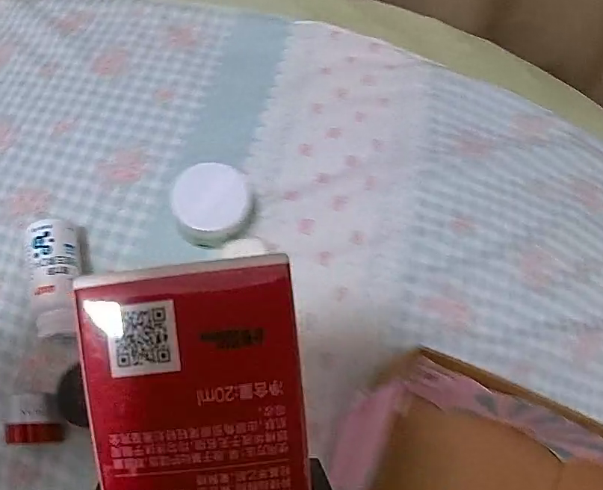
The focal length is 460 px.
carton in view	yes
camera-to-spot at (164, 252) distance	0.392 metres
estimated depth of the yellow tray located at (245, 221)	no yellow tray visible
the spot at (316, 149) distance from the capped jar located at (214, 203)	0.131 metres
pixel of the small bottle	(53, 270)
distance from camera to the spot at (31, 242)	0.338 metres
